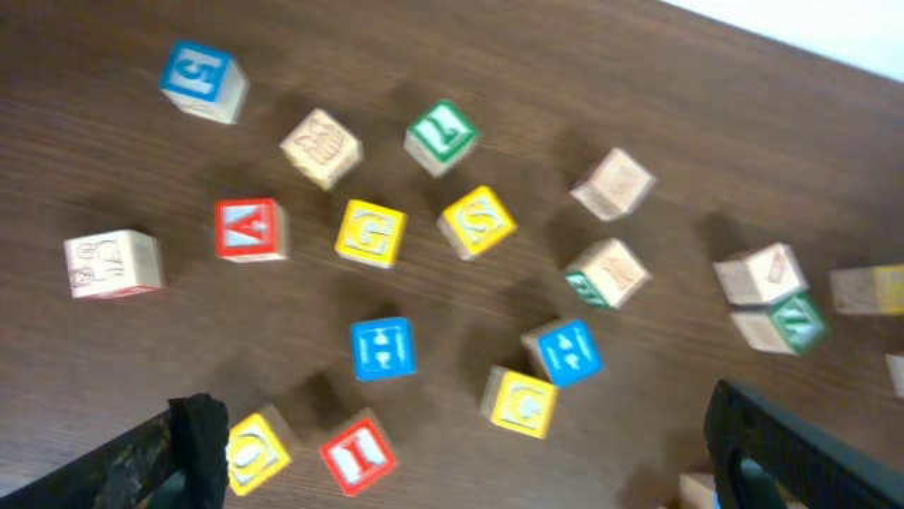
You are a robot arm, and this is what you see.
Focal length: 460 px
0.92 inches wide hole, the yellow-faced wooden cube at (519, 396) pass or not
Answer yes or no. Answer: no
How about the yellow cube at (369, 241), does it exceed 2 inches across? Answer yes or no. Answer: no
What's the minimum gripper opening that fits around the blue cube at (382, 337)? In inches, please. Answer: About 1.2 inches across.
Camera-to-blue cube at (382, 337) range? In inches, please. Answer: About 9.8 inches.
